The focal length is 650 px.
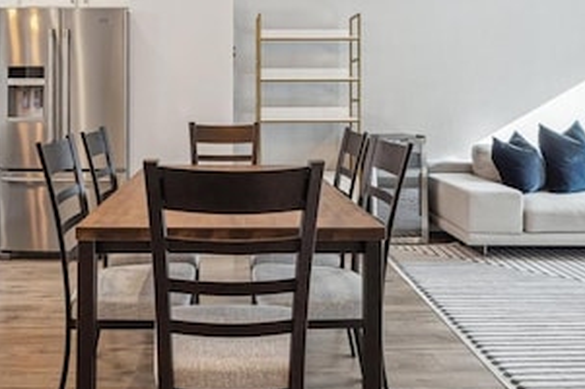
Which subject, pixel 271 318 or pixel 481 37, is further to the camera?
pixel 481 37

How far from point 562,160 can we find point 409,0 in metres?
1.75

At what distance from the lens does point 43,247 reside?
14.7 feet

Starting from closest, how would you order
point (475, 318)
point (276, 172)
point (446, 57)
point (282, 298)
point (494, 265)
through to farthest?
point (276, 172), point (282, 298), point (475, 318), point (494, 265), point (446, 57)

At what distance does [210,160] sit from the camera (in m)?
3.87

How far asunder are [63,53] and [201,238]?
3153 mm

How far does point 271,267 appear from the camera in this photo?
261cm

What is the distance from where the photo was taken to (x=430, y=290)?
3.94m

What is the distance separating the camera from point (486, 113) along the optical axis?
18.6ft

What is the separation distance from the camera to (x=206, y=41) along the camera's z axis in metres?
4.62

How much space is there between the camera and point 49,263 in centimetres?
448

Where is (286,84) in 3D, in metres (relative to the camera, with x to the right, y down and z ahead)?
(-0.06, -0.92, 5.38)

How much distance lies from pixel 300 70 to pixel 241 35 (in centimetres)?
63

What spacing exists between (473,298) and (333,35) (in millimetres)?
2267

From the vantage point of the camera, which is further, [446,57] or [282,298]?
[446,57]

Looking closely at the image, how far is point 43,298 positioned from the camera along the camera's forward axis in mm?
3660

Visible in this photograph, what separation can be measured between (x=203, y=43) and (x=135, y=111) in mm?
698

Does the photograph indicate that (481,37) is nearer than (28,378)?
No

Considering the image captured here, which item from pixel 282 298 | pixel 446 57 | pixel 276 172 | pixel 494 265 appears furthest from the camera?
pixel 446 57

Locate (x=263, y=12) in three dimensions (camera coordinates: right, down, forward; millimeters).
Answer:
(-247, -1522, 5342)

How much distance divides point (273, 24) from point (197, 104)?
1.16m

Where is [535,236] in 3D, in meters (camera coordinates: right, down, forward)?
(1.65, 0.27, 4.75)

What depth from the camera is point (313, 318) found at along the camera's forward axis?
2.09 meters
